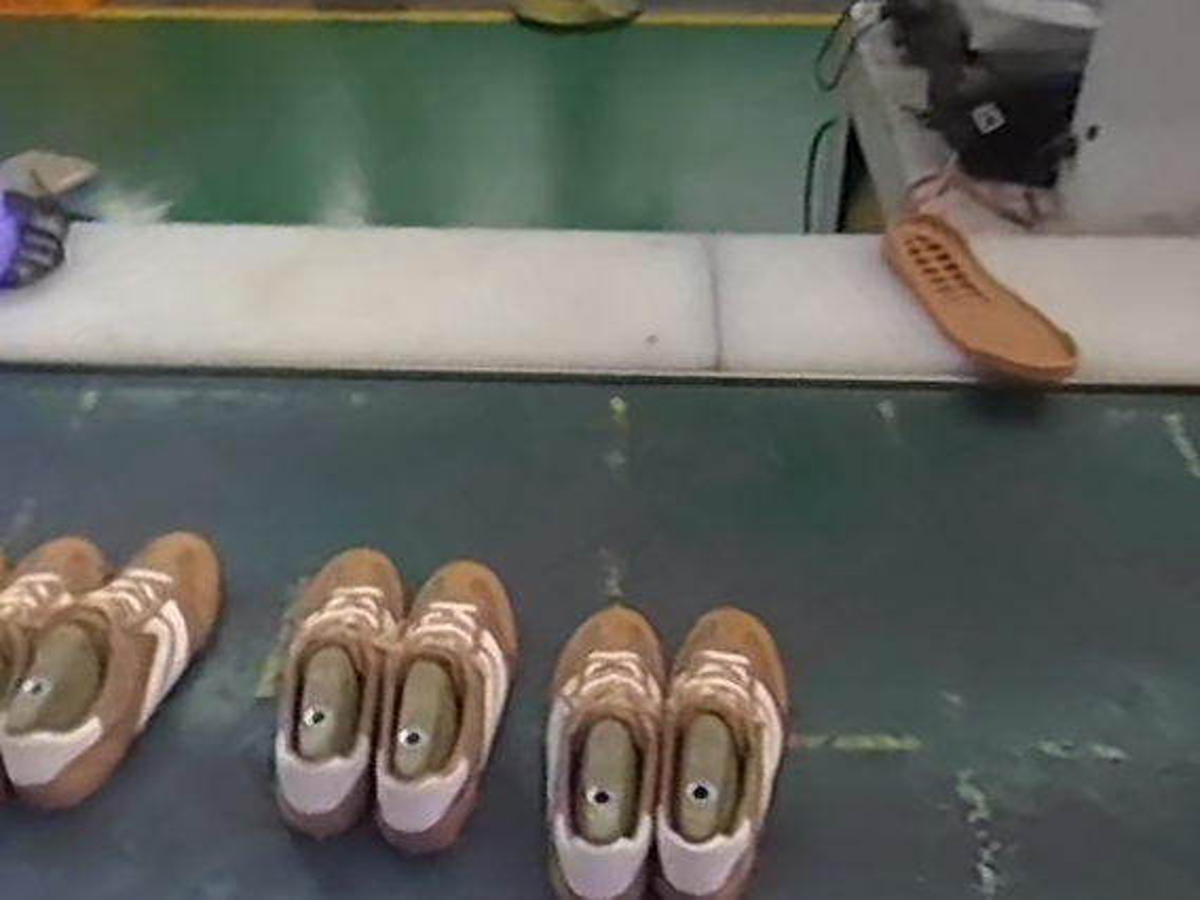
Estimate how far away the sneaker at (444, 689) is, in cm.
86.7
